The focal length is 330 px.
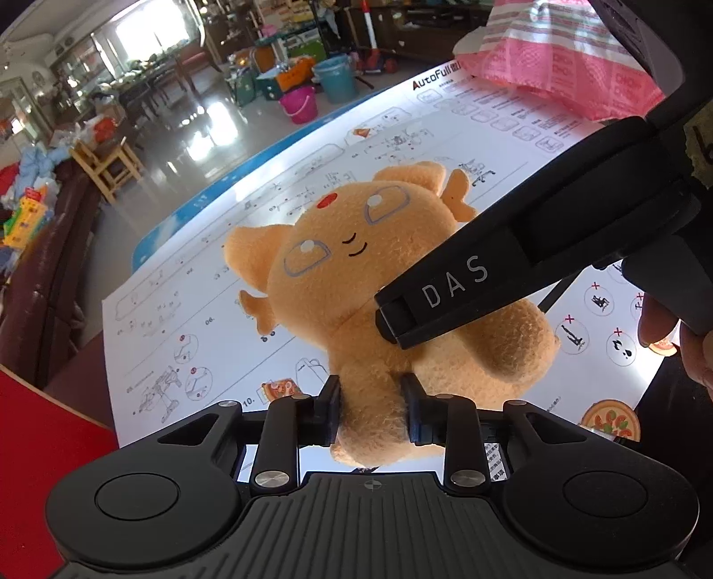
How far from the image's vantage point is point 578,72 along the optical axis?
31.9 centimetres

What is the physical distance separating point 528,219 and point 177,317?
15.45 inches

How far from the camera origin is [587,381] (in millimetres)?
217

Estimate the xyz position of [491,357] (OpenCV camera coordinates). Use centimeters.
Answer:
(4.4, 2.0, 11.6)

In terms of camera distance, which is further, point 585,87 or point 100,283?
point 100,283

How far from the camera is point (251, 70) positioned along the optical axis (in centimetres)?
203.6

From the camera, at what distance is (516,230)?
0.234 feet

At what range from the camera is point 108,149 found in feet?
5.835

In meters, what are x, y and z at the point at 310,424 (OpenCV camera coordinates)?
(-0.018, 0.037, 0.096)

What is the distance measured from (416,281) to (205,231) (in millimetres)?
429

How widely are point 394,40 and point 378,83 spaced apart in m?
0.319

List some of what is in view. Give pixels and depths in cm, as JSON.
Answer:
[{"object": "plush", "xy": [357, 285], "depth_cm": 14.6}, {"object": "sheet", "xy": [187, 321], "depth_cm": 34.6}]

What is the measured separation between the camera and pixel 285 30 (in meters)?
1.966

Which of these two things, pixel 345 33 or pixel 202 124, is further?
pixel 202 124

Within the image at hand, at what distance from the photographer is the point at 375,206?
0.151 metres

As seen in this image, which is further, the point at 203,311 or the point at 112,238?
the point at 112,238

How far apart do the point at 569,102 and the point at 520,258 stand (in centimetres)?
52.0

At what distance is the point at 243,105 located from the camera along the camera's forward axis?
217.9 centimetres
